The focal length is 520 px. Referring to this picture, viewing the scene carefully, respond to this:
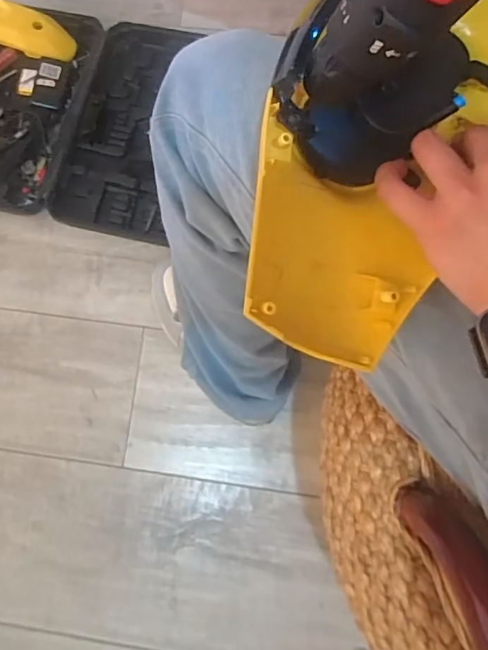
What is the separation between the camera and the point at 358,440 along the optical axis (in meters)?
0.532

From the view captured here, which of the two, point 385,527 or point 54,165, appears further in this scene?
point 54,165

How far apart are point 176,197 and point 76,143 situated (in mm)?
508

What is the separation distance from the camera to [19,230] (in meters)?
0.828

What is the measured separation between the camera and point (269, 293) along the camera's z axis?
12.39 inches

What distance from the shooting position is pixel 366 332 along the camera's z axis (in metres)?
0.319

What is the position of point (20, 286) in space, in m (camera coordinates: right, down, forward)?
(-0.369, -0.068, 0.823)

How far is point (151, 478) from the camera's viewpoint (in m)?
0.809

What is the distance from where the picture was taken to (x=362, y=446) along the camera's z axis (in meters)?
0.529

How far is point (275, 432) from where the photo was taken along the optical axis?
0.838m

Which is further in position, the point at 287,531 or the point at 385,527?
the point at 287,531

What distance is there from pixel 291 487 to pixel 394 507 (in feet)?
1.070

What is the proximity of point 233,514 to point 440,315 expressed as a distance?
55.6 centimetres

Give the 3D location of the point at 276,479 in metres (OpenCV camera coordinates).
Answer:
(0.037, 0.202, 0.824)

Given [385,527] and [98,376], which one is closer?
[385,527]

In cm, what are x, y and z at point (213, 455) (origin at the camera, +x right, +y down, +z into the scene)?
(-5.3, 17.5, 82.8)

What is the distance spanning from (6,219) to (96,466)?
16.36 inches

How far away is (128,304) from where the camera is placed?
0.834 meters

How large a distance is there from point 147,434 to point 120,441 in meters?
0.040

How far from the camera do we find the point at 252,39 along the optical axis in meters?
0.363

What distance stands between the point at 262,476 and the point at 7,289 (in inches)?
19.07
